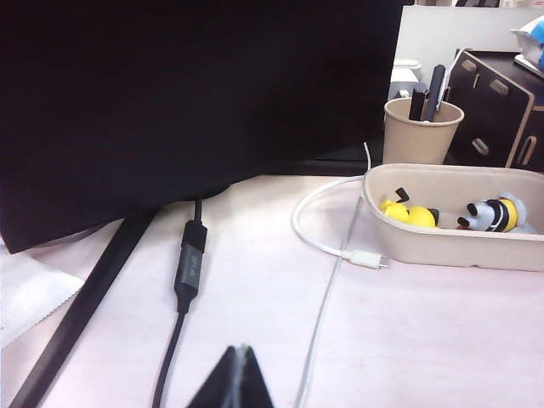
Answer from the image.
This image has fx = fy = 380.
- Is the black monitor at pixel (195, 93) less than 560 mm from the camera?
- yes
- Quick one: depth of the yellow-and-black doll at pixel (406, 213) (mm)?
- 345 mm
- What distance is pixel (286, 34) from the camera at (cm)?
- 30.3 cm
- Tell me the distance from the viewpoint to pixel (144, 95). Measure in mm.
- 270 mm
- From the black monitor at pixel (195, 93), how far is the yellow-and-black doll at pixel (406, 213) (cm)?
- 20.6 cm
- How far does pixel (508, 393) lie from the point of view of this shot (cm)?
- 23.5 cm
